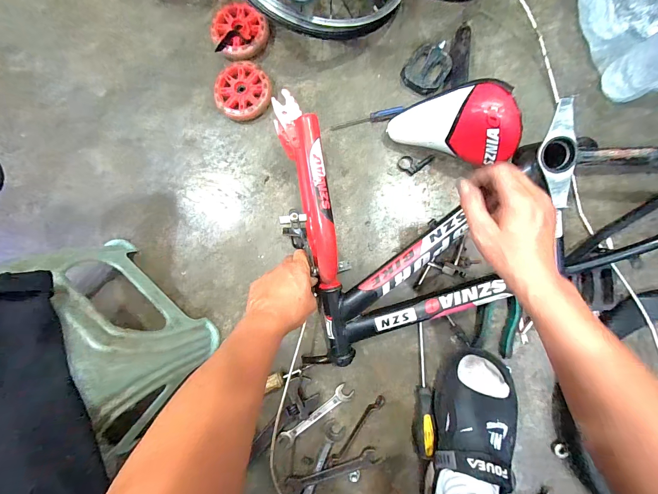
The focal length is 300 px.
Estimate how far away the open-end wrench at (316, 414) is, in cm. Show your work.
Edge pixels: (278, 441), (344, 387)
True size across the line of sight ≈ 14.1 cm
Apparent size = √((344 − 278)² + (441 − 387)²) = 85 px
Depth = focal length × true size ÷ apparent size = 300 × 14.1 ÷ 85 = 49.8 cm
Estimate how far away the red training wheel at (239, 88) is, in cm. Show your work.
Edge pixels: (242, 61), (242, 122)
True size across the line of sight ≈ 10.9 cm
Apparent size = 122 − 61 = 61 px
Depth = focal length × true size ÷ apparent size = 300 × 10.9 ÷ 61 = 53.6 cm
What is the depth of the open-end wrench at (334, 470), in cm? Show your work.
Edge pixels: (287, 485), (375, 451)
True size across the line of sight ≈ 15.3 cm
Apparent size = √((375 − 287)² + (485 − 451)²) = 94 px
Depth = focal length × true size ÷ apparent size = 300 × 15.3 ÷ 94 = 48.8 cm
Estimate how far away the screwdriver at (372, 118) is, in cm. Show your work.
Edge pixels: (330, 128), (404, 110)
True size across the line of sight ≈ 13.2 cm
Apparent size = √((404 − 330)² + (128 − 110)²) = 76 px
Depth = focal length × true size ÷ apparent size = 300 × 13.2 ÷ 76 = 52.1 cm
